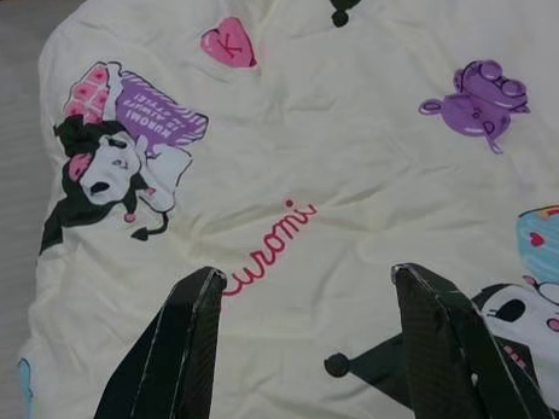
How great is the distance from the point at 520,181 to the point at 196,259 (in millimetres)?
302

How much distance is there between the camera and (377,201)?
45.6cm

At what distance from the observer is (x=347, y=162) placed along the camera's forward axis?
0.48 m

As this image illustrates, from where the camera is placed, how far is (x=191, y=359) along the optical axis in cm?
7.8

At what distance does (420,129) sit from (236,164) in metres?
0.19

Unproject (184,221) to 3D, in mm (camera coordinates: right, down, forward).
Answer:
(-89, 13, 463)

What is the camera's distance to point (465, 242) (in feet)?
1.38

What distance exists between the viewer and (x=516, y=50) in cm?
53.7

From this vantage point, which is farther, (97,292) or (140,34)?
(140,34)

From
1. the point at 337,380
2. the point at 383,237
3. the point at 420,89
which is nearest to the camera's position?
the point at 337,380

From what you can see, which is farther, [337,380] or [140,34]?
[140,34]

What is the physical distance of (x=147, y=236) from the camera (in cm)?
46.1

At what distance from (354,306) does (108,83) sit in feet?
1.21

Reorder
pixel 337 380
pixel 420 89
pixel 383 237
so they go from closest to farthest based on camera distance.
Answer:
pixel 337 380 < pixel 383 237 < pixel 420 89

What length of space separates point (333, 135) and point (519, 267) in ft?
0.69

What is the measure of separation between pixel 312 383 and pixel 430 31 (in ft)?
1.33

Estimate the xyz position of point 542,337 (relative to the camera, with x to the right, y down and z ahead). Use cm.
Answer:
(19.7, 9.6, 36.6)

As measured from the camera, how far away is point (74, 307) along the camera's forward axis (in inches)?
17.70

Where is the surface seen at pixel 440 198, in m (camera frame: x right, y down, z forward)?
(0.145, -0.009, 0.449)

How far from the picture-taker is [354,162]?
0.48 meters

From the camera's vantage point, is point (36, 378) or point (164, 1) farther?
point (164, 1)

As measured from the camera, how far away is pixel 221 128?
1.688 ft

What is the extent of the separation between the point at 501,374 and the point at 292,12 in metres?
0.58
